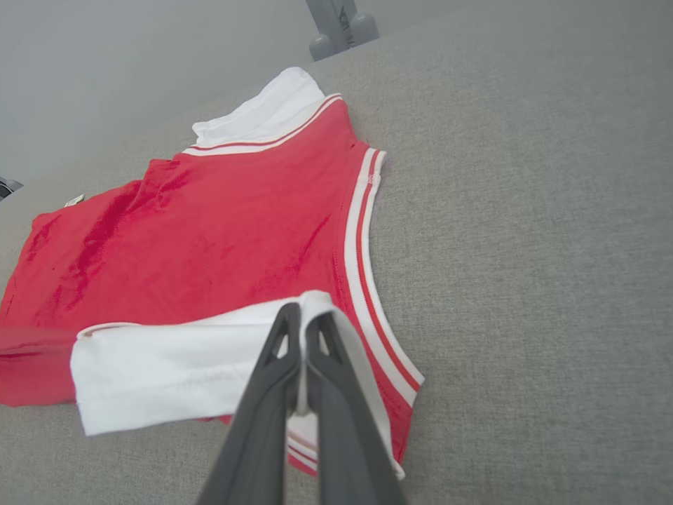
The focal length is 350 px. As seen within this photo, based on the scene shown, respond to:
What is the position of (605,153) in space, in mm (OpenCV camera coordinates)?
(141, -51, 197)

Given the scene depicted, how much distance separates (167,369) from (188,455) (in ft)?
0.378

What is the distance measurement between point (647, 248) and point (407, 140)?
0.142 m

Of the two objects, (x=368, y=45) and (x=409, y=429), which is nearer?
(x=409, y=429)

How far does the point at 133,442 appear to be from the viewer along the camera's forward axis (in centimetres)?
20.6

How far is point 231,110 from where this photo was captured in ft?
1.177

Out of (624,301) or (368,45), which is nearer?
(624,301)

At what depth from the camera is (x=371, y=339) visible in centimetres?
17.7

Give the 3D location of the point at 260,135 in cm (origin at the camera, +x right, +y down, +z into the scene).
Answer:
(-6.4, -9.8, 29.1)

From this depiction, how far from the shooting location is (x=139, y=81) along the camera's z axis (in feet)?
2.078

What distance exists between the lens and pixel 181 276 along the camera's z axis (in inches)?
9.62

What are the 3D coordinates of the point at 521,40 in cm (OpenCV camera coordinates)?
(12.8, -14.7, 26.0)

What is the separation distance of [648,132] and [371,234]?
0.152 m

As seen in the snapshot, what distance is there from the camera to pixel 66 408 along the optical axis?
23.6 centimetres

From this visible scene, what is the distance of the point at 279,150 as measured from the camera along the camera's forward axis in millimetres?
266

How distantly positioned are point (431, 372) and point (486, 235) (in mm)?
80

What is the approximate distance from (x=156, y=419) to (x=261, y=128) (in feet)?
0.830

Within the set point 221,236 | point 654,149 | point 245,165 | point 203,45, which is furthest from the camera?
point 203,45

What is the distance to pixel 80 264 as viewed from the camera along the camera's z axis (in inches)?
11.23

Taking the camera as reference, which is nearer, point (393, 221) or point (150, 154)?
point (393, 221)

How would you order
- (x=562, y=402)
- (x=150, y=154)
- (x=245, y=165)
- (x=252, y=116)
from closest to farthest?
(x=562, y=402)
(x=245, y=165)
(x=252, y=116)
(x=150, y=154)

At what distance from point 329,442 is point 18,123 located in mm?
995

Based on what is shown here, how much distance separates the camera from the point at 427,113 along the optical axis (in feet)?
0.828
